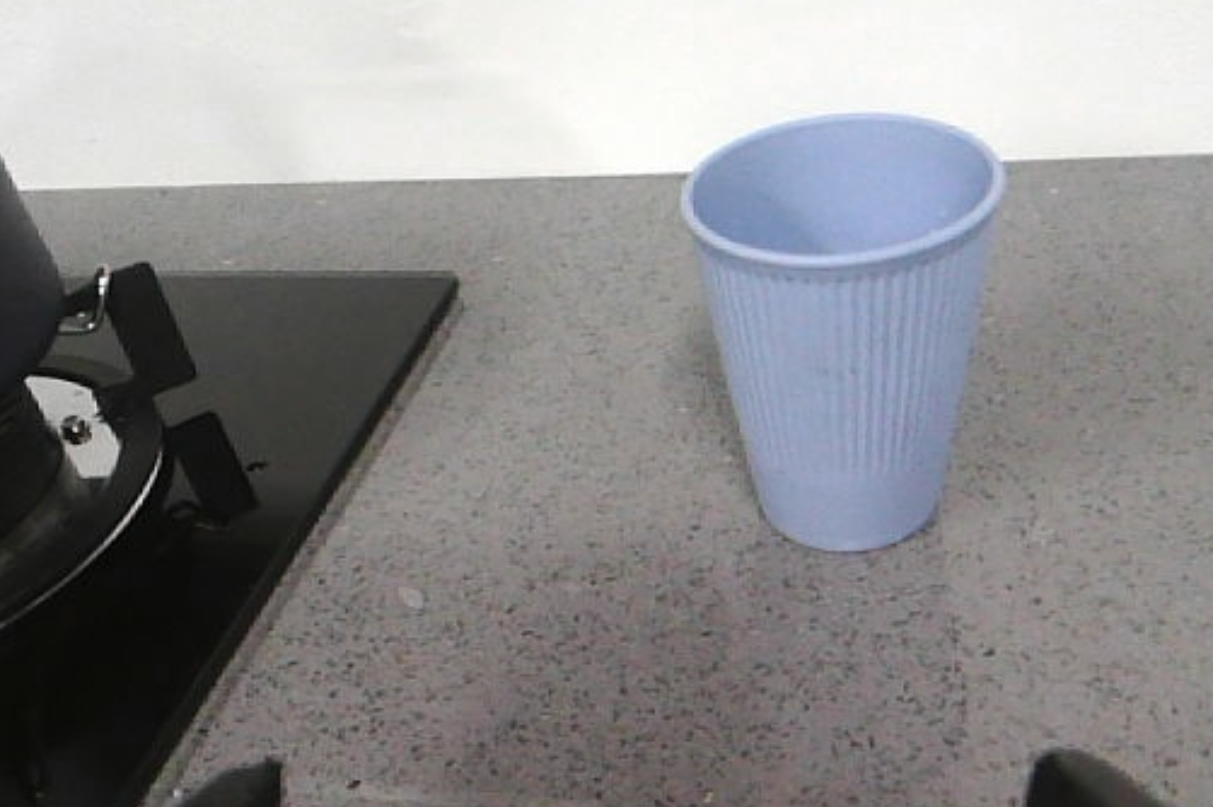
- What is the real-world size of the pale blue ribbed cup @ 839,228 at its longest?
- 121 millimeters
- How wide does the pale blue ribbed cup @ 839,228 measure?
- 70 millimeters
